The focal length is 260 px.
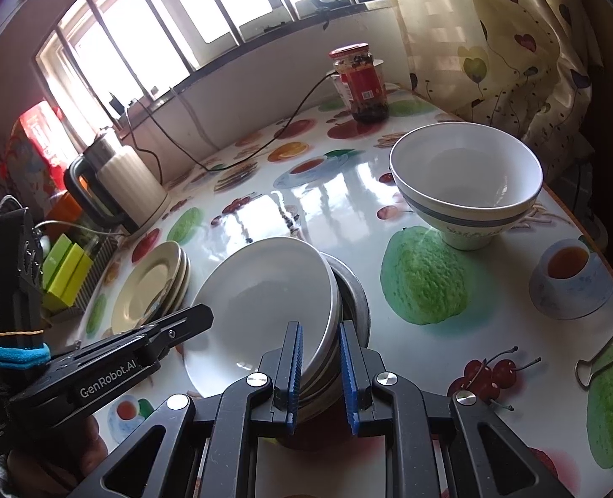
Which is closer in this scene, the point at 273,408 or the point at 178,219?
the point at 273,408

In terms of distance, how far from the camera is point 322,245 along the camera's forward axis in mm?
249

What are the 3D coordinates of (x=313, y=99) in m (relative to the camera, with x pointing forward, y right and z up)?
(0.565, 0.015, 0.371)

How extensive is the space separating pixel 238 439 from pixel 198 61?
0.78 m

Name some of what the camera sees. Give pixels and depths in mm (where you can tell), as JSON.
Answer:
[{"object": "grey metal bowl", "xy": [355, 292], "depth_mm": 147}, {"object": "binder clip", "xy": [592, 366]}]

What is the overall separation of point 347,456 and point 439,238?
0.18 meters

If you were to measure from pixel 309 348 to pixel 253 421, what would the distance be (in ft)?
0.26

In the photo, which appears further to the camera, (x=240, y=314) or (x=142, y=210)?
(x=142, y=210)

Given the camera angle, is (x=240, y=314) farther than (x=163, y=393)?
No

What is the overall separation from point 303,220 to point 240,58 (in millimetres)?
491

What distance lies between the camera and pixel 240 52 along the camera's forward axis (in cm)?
47.0

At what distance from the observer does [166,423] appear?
2.01 inches

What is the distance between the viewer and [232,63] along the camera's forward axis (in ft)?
1.59

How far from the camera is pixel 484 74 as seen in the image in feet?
0.99

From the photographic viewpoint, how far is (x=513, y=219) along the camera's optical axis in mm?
114

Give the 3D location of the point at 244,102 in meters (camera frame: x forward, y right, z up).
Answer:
(0.561, -0.158, 0.367)

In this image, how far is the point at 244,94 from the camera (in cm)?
54.6

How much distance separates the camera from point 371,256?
216mm
